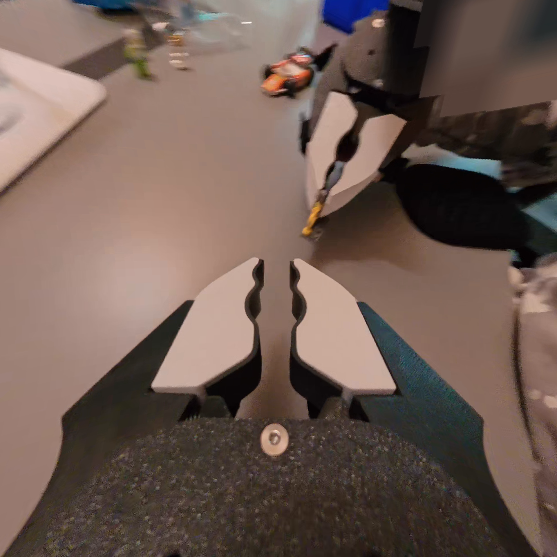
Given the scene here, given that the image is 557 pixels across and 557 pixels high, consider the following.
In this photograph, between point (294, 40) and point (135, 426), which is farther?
point (294, 40)

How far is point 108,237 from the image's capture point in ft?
0.672

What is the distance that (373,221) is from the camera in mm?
283

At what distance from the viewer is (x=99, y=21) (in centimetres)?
34.5

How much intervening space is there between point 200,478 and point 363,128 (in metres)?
0.226

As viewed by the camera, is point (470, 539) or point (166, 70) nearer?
point (470, 539)

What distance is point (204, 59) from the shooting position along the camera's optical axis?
14.20 inches

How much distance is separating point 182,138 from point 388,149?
0.752ft

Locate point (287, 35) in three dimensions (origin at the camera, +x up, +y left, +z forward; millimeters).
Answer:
(490, -18, 472)

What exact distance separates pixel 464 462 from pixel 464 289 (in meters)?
0.276

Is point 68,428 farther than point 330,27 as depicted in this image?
No

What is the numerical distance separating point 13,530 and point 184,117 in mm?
376

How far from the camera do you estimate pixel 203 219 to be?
234mm

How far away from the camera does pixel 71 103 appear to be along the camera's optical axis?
25.9 cm

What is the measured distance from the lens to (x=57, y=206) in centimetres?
20.7

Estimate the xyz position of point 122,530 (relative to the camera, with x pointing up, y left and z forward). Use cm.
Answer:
(-4.0, 2.5, 3.8)

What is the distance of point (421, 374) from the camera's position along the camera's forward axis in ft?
0.221

